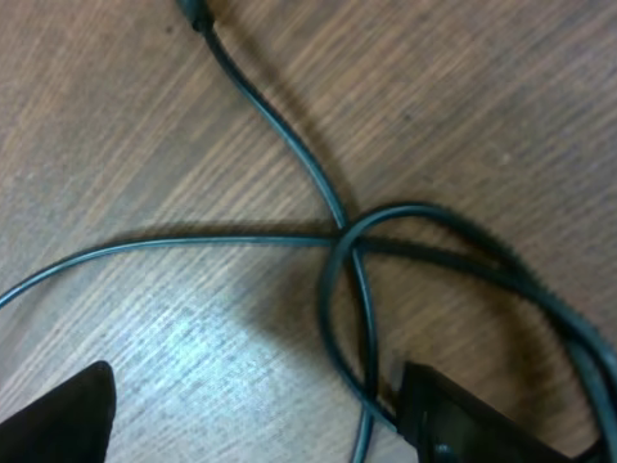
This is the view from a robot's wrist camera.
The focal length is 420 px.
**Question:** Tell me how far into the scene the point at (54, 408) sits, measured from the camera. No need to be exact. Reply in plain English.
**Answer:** It's about 65 mm away.

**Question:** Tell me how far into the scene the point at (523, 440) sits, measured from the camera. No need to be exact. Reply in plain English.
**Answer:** It's about 64 mm away.

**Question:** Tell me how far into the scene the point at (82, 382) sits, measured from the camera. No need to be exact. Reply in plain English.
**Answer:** It's about 75 mm away.

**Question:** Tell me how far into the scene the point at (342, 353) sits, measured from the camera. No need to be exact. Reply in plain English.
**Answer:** It's about 109 mm away.

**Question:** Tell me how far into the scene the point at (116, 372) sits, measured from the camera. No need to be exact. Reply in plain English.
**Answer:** It's about 135 mm away.

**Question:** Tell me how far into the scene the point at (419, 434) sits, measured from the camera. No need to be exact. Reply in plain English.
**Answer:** It's about 90 mm away.

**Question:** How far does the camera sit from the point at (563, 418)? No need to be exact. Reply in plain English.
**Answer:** The point at (563, 418) sits about 93 mm away.

